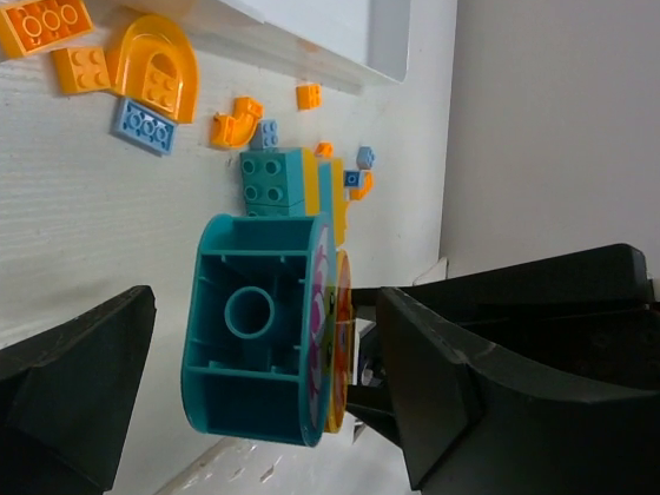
right or left: to end up in the horizontal centre of the frame, which way does the light blue plate seen at (145, 127) move?
Answer: right
Horizontally in the photo, is the path from the light blue plate seen at (145, 127) to the teal rounded brick seen at (255, 324) to the right or to the left?
Answer: right
When the light blue plate seen at (145, 127) is moved to the teal rounded brick seen at (255, 324), is the motion up or down in the image?
Answer: down
